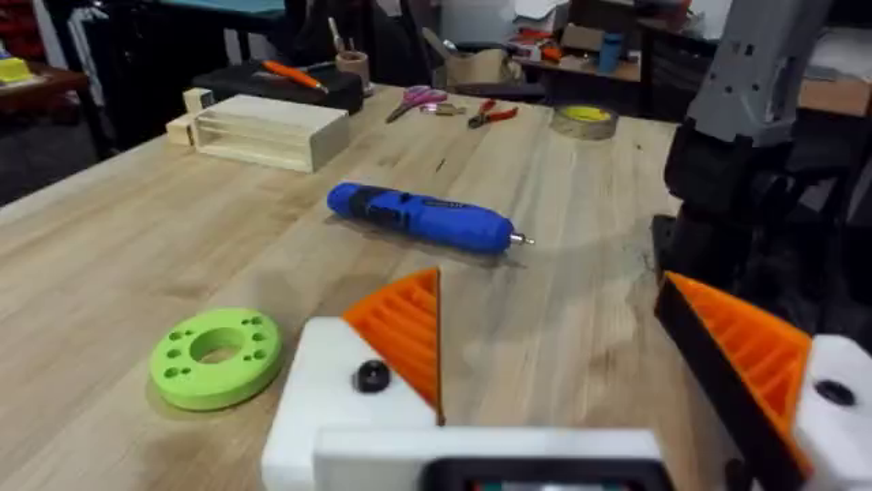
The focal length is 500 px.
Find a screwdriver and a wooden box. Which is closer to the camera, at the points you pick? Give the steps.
Screwdriver: pixel (465, 225), depth ≈ 48.5 cm
Wooden box: pixel (289, 135), depth ≈ 64.3 cm
Compare the depths: 48.5 < 64.3
Answer: screwdriver
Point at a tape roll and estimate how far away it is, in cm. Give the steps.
Position in the image: (582, 122)
Edges: (552, 122), (616, 122)
Size in the image = 616 − 552 = 64 px
Real size ≈ 10.2 cm
Distance = focal length × real size / size in the image = 500 × 10.2 / 64 = 79.7 cm
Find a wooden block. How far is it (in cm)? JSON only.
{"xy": [198, 96], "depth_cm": 72.4}
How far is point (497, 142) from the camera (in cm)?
76.9
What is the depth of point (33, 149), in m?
2.695
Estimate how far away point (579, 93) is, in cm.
198.4
